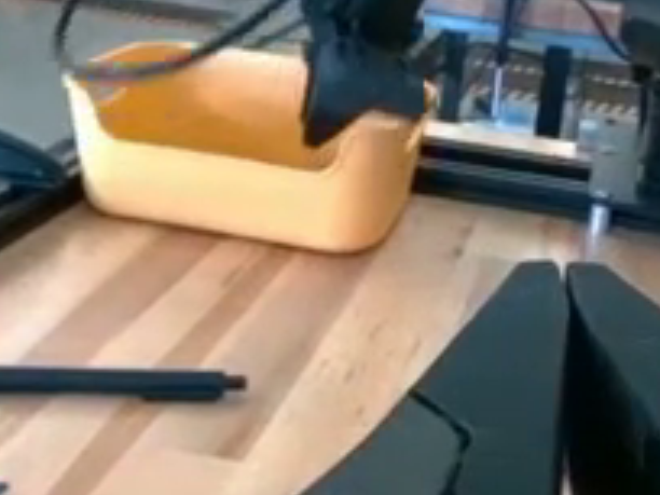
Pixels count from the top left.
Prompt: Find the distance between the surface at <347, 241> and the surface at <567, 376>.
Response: around 519 millimeters

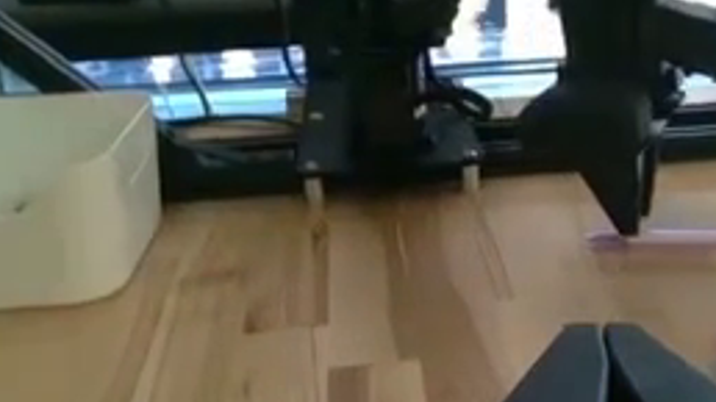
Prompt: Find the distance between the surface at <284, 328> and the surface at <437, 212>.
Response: around 158 millimeters

